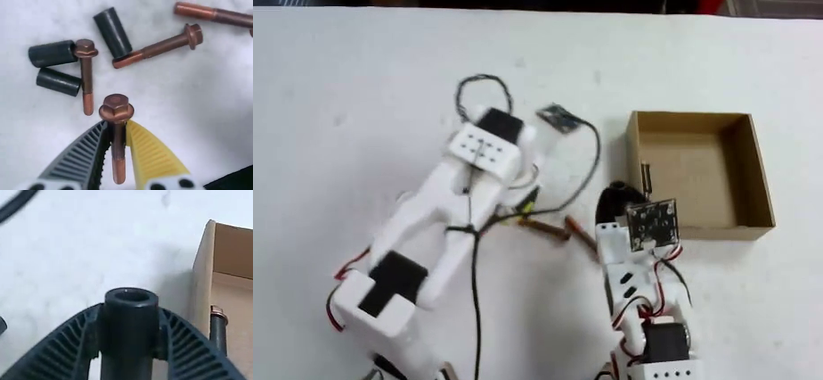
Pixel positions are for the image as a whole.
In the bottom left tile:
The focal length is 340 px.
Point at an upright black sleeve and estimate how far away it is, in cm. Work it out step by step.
Pixel: (129, 343)
Endpoints: (100, 344), (158, 344)
Size in pixels = 158 - 100 = 58 px
Real size ≈ 2.1 cm
Distance = focal length · real size / size in pixels = 340 · 2.1 / 58 = 12.3 cm
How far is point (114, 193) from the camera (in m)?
0.321
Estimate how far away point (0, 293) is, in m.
0.233
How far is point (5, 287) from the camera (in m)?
0.237
